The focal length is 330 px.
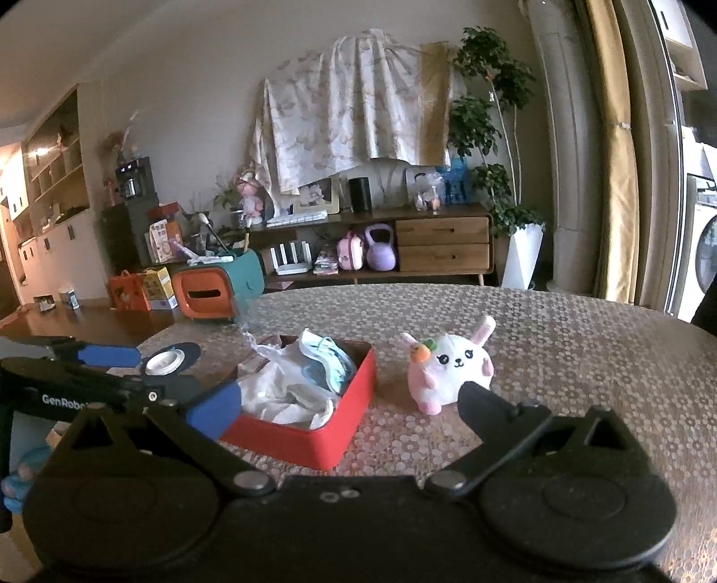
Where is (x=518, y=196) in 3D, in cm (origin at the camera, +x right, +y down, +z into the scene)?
(91.6, -60.3, 160.9)

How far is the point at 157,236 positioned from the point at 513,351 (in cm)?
255.9

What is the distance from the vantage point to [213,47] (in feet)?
5.693

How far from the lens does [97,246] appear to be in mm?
2485

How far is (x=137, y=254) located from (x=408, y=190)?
2172 millimetres

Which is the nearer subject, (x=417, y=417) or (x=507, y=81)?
(x=417, y=417)

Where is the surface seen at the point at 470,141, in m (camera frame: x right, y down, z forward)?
(0.625, -0.869, 1.540)

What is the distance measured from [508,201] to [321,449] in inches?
68.35

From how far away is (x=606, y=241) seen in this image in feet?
4.087

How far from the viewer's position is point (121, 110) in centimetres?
209.3

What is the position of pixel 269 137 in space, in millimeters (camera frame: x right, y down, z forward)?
(-526, -1070, 1894)

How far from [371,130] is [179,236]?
1.660 m

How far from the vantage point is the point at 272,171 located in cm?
197.0

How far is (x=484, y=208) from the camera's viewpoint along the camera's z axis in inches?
66.44

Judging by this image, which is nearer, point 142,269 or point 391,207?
point 391,207

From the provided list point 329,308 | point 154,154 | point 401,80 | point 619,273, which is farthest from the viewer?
point 154,154

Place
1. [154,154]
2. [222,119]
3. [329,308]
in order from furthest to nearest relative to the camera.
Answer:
[154,154], [222,119], [329,308]

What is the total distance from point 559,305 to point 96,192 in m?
3.498

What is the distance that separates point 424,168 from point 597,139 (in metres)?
1.040

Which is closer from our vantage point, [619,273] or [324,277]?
[619,273]

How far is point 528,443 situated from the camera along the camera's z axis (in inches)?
2.69

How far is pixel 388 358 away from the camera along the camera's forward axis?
0.533m

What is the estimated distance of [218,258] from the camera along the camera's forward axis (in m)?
0.711
